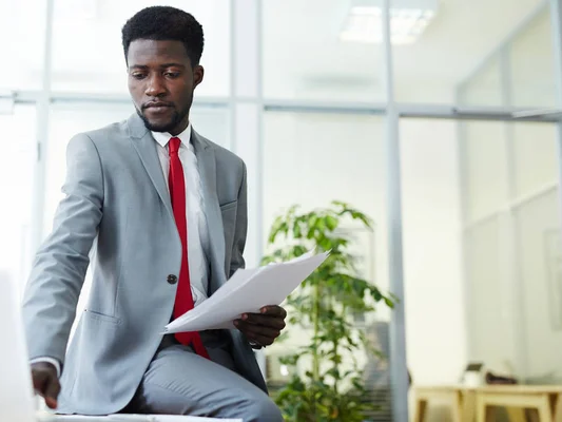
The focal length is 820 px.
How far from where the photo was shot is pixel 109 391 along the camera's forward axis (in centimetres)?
155

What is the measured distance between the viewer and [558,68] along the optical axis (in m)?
4.98

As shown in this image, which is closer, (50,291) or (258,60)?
(50,291)

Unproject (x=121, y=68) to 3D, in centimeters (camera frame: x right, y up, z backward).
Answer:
(-90, 81, -463)

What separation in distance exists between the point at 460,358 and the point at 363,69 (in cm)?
179

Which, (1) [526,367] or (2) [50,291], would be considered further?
(1) [526,367]

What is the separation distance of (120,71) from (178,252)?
3.19 meters

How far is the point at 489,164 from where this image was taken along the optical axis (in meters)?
4.96

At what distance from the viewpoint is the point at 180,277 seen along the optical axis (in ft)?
5.42

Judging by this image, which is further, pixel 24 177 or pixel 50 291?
pixel 24 177

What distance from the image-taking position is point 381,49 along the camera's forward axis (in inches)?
195

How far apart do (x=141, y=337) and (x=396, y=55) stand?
145 inches

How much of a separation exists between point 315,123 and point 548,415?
6.96 feet

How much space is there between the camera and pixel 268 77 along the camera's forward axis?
15.7ft

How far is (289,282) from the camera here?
157cm

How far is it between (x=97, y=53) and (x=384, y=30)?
1.70 m

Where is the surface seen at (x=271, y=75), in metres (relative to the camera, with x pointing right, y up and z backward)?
(-0.06, 0.79, -4.78)

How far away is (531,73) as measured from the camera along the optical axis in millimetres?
5025

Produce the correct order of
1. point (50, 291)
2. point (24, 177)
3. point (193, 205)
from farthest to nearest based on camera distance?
point (24, 177) > point (193, 205) > point (50, 291)

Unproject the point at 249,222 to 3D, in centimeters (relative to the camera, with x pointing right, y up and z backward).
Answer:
(-17, -6, -452)

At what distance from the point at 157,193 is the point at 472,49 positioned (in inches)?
150

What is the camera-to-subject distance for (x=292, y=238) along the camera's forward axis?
445 centimetres

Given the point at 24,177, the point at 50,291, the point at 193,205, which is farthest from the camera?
the point at 24,177
